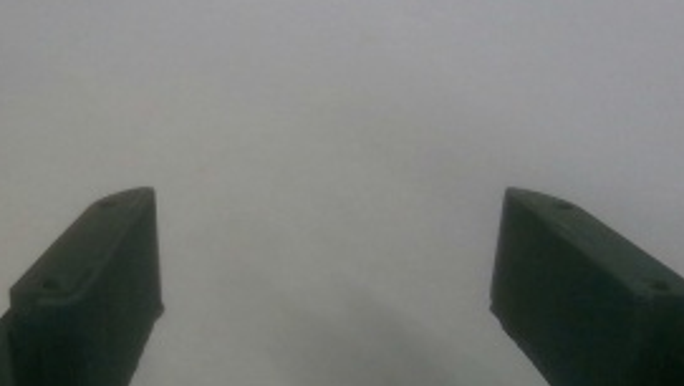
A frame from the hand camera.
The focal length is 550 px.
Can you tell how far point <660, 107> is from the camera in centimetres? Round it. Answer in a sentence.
From the lens, point <660, 107> is about 18 cm away.
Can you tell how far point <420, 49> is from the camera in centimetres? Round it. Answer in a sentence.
Point <420, 49> lies at roughly 19 cm from the camera.
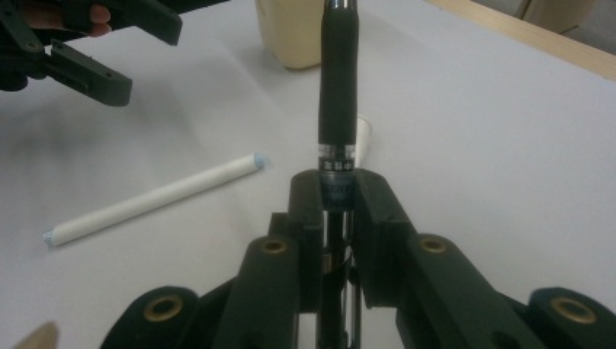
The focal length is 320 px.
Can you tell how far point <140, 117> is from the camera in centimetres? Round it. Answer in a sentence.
From the lens, point <140, 117> is about 28 cm away.
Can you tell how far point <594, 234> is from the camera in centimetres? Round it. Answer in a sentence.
Point <594, 234> lies at roughly 19 cm from the camera.
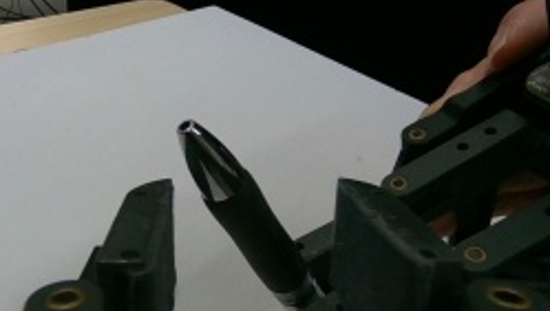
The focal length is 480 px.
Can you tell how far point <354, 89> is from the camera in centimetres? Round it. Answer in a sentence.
From the lens, point <354, 89> is about 51 cm away.
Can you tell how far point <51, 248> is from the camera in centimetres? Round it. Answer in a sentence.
Point <51, 248> lies at roughly 24 cm from the camera.
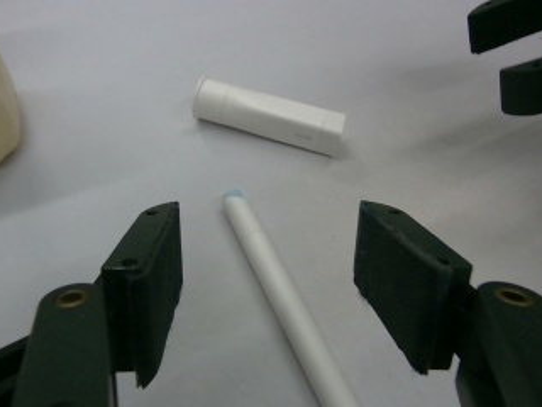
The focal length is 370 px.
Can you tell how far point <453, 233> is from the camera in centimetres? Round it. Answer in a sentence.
From the lens, point <453, 233> is about 20 cm away.
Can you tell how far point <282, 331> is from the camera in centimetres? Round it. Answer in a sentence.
Point <282, 331> lies at roughly 16 cm from the camera.
